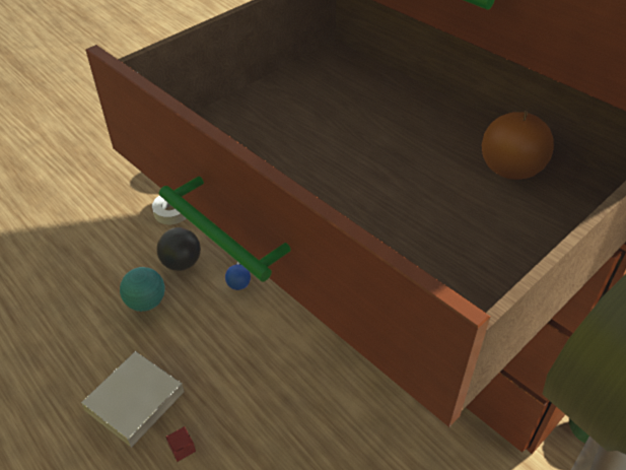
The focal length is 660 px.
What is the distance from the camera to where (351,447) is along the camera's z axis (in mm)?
847

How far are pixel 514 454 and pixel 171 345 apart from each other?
0.489 metres

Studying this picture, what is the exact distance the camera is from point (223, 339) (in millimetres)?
962

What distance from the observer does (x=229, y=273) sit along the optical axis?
1.003 m

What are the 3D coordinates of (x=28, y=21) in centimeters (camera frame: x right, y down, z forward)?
(-72.0, -54.0, 163.4)

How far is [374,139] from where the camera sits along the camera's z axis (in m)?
0.672

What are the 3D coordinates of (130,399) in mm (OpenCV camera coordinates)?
(-242, 218, 868)

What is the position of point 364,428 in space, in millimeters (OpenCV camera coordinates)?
(67, 253, 865)

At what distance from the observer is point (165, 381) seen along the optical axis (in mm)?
887

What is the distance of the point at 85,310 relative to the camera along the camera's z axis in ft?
3.281

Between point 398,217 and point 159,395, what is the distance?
0.458 m

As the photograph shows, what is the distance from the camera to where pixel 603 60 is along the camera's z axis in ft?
1.597

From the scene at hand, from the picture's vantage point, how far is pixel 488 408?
838 mm

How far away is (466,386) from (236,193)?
0.720 ft

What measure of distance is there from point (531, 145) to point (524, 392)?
0.321 metres

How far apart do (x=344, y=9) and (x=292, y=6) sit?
7.5 centimetres

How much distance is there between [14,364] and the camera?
932 mm
